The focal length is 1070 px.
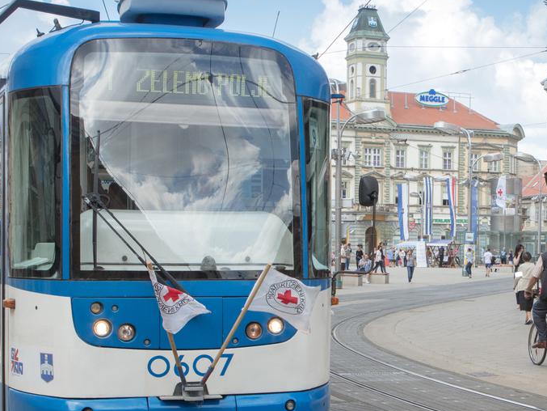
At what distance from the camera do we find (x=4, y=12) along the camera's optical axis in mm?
9016

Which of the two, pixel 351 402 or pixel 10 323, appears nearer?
pixel 10 323

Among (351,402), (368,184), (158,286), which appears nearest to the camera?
(158,286)

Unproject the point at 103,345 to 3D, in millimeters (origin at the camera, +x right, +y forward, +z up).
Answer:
(-959, 6151, -788)

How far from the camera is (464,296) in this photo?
113ft

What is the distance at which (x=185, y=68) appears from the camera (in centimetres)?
657

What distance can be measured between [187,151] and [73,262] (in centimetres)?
94

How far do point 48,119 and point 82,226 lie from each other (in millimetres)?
701

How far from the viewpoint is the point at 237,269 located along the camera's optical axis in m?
6.39

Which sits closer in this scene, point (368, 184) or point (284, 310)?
point (284, 310)

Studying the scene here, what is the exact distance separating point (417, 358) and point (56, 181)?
10.9 meters

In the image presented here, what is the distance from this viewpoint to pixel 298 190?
6.57 meters

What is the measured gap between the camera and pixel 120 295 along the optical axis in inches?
244

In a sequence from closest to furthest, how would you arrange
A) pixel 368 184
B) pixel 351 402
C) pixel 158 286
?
1. pixel 158 286
2. pixel 368 184
3. pixel 351 402

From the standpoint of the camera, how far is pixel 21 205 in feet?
21.9

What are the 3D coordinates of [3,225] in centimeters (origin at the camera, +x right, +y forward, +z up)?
(-177, 712, -13)

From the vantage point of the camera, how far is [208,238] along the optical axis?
20.9ft

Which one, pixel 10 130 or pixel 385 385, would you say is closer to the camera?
pixel 10 130

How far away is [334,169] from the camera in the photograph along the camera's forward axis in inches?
2996

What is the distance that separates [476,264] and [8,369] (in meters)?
72.7

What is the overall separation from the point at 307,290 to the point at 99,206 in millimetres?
1343

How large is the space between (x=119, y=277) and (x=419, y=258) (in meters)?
61.5

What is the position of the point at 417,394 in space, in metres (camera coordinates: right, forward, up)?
(1.61, 12.00, -2.11)
